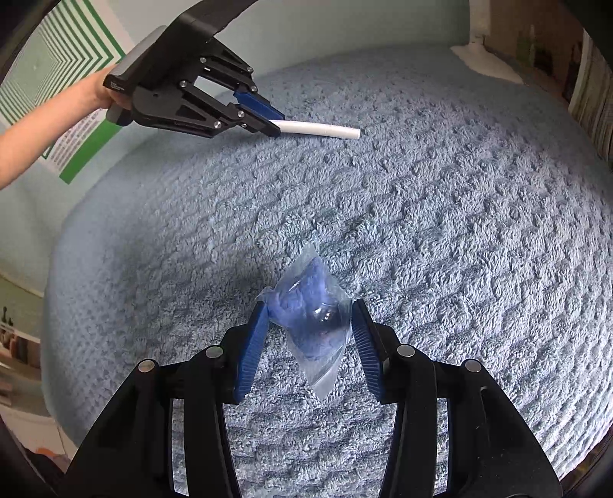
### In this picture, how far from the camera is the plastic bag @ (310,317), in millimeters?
~123 mm.

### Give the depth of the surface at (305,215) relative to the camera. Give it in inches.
~8 in.

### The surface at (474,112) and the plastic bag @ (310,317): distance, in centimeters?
~31 cm.

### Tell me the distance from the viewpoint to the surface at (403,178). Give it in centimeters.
~20 cm.

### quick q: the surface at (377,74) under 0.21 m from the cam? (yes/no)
No.

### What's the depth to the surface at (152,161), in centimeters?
~36 cm.

